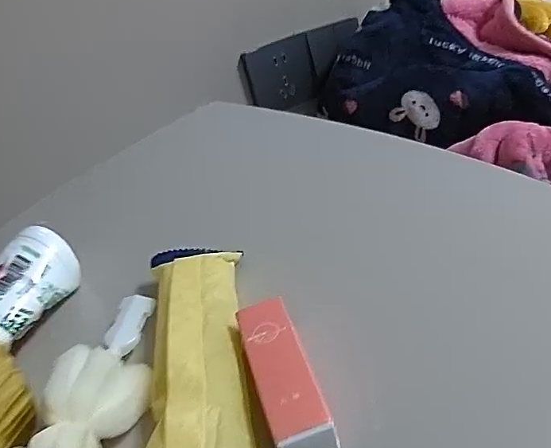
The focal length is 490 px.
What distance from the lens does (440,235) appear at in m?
0.230

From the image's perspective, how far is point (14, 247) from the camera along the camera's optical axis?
255 millimetres

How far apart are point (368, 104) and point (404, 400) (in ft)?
1.257

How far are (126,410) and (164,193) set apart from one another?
0.664 ft

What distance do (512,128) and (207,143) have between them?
24.9cm

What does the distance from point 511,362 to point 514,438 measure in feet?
0.108

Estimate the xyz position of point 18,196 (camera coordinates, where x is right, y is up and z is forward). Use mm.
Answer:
(-238, 38, 413)

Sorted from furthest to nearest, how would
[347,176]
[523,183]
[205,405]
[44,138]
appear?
[44,138]
[347,176]
[523,183]
[205,405]

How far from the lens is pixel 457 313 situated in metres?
0.185

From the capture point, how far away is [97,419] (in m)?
0.161

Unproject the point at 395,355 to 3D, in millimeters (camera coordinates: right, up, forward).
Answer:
(45, -49, 175)

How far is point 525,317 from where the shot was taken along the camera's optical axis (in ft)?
0.571

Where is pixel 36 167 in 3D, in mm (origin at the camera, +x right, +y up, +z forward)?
(-221, 63, 417)

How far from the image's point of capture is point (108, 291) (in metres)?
0.261

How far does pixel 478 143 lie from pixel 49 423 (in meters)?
0.347

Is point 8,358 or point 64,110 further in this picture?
point 64,110

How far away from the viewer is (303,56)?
0.552 metres

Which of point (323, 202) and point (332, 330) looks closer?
point (332, 330)

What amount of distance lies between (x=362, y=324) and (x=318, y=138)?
7.77 inches

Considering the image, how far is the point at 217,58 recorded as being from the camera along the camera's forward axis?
19.65 inches

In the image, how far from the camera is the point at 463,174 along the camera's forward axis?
10.78 inches

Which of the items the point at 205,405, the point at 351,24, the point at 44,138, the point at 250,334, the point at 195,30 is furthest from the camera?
the point at 351,24

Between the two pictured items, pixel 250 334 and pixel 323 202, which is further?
pixel 323 202
